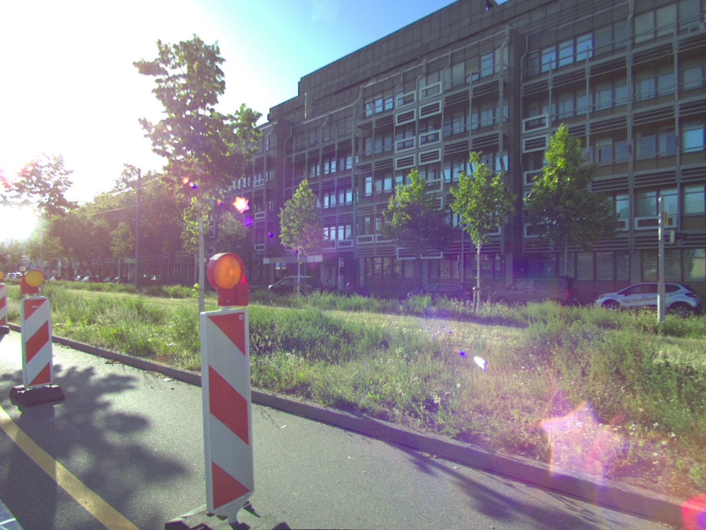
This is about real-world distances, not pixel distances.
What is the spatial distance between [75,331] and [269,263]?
131 ft

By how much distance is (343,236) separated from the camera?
50235 millimetres

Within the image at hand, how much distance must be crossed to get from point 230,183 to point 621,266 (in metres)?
32.2

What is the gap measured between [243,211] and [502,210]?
4570 cm

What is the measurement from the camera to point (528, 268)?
36.4m

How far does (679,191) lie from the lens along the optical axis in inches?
1153

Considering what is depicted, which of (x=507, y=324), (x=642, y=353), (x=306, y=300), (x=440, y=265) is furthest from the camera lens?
(x=440, y=265)

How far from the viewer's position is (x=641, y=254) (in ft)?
103

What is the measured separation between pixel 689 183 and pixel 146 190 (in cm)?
5807

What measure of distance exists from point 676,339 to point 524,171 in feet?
89.2

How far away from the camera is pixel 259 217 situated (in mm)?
55003

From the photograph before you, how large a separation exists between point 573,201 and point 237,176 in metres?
21.4

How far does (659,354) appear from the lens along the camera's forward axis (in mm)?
5506

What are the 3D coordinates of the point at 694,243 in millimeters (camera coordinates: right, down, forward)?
(21053, -1315, 28939)

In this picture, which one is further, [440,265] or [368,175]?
[368,175]

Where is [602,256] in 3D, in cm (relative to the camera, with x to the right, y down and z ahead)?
(1799, -56, 3334)

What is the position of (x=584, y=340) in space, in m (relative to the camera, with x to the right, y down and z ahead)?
(3.29, 1.05, 6.54)

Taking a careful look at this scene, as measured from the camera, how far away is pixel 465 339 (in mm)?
9356

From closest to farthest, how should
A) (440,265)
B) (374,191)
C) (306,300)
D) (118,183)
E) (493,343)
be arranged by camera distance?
1. (493,343)
2. (306,300)
3. (440,265)
4. (374,191)
5. (118,183)

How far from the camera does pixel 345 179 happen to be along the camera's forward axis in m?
48.2

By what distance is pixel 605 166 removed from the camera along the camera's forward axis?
108 ft

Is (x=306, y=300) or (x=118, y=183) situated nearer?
(x=306, y=300)

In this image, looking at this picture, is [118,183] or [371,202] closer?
[371,202]
